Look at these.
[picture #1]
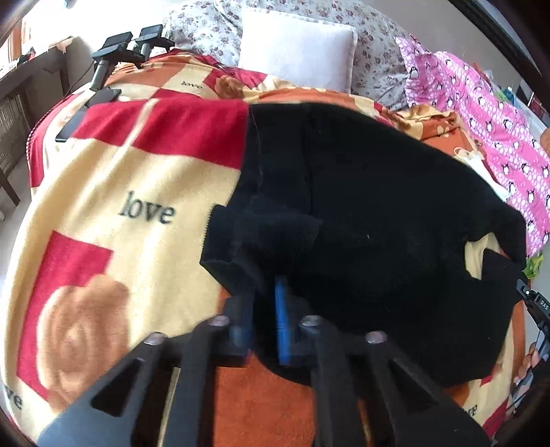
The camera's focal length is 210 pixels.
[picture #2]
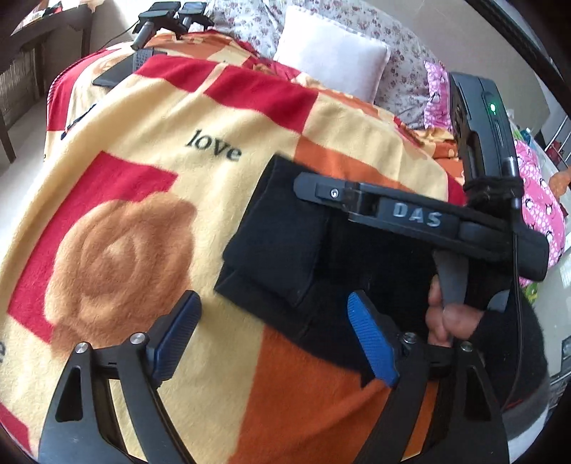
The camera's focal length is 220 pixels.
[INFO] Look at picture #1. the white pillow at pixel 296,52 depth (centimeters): 48
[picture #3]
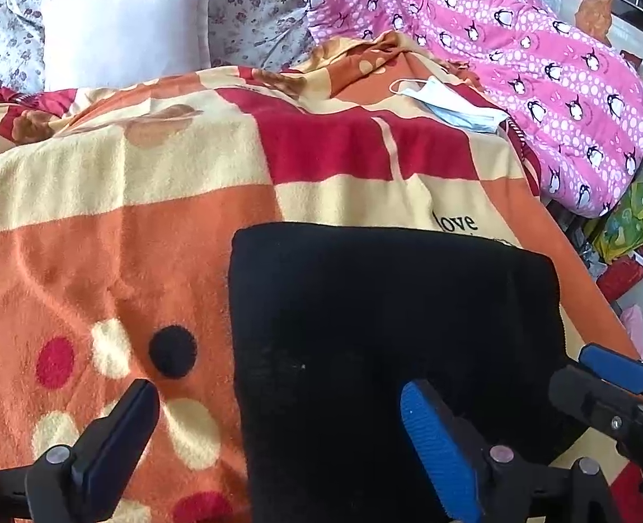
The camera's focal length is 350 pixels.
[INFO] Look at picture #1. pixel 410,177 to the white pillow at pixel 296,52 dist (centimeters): 57
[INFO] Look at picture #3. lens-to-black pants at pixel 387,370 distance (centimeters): 14
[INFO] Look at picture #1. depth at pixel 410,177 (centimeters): 17
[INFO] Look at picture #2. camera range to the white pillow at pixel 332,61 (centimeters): 52
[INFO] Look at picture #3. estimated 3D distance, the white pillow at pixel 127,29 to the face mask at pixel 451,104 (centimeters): 63
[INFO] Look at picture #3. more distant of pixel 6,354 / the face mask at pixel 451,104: face mask at pixel 451,104
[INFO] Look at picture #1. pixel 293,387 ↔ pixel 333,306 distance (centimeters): 6
